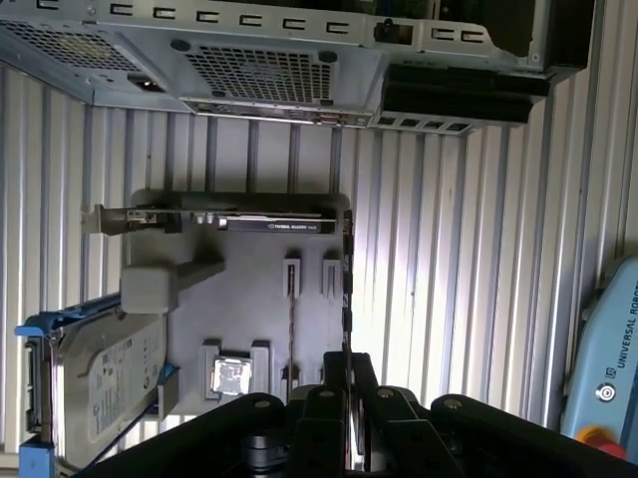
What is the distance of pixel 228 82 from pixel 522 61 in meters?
0.182

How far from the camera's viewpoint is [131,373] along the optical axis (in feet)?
1.006

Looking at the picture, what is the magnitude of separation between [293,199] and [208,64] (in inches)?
6.04

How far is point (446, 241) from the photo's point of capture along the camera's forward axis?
0.375 m

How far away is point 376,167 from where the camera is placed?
36.9cm

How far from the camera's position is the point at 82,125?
36.7 cm

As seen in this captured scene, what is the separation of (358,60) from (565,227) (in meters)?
0.282

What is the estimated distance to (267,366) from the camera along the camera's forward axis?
36.8 cm

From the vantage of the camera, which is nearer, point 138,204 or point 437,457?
point 437,457

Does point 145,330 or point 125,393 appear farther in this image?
point 145,330

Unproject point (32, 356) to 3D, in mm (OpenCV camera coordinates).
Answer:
(-167, 65, 226)

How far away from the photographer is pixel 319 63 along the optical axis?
224mm

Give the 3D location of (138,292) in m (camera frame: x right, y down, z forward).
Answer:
(-0.108, 0.029, 0.234)

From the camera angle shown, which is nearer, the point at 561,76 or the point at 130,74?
the point at 561,76

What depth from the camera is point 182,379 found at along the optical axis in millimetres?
377

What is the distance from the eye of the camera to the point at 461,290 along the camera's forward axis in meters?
0.379

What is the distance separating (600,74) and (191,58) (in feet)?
1.209

